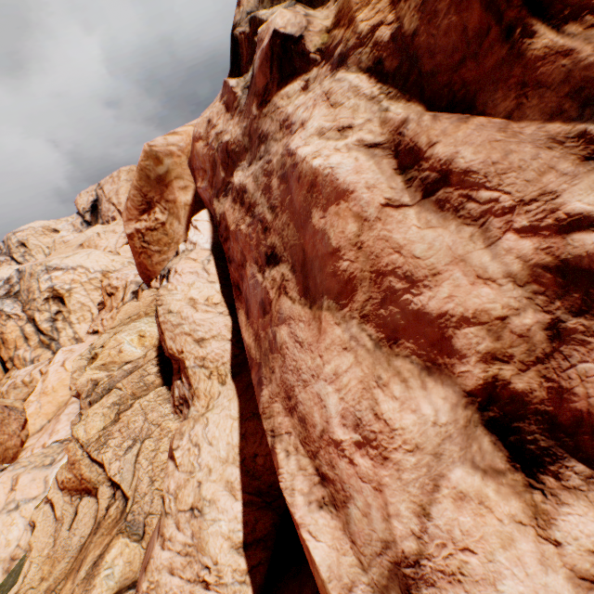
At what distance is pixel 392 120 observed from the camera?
1918mm

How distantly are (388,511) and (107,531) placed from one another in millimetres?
4736

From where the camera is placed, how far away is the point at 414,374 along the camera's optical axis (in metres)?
1.60

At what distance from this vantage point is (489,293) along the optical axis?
1415 millimetres

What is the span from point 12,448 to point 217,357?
26.4 m

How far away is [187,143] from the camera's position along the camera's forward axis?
20.2 feet

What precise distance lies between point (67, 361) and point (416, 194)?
32136mm

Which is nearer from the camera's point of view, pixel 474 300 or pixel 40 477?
pixel 474 300

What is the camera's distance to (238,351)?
3959 millimetres

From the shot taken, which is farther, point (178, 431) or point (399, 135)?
point (178, 431)

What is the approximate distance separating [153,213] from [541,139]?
7089 millimetres

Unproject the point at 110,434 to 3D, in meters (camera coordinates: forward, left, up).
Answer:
(4.66, 2.92, -2.16)

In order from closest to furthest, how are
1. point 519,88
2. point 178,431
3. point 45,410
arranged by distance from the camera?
point 519,88
point 178,431
point 45,410

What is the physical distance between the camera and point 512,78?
154 centimetres

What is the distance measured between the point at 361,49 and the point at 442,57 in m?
0.71

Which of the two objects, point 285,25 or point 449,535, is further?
point 285,25

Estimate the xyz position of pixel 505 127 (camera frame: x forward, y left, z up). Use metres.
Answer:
(1.52, -1.07, 0.87)

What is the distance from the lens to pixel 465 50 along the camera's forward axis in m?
1.70

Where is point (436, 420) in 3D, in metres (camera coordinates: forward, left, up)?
(1.49, -0.70, -0.62)

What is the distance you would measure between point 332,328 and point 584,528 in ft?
4.49

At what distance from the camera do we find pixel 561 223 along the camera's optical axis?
1256mm

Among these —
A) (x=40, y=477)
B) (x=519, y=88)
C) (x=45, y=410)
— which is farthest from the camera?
(x=45, y=410)

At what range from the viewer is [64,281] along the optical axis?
3575cm
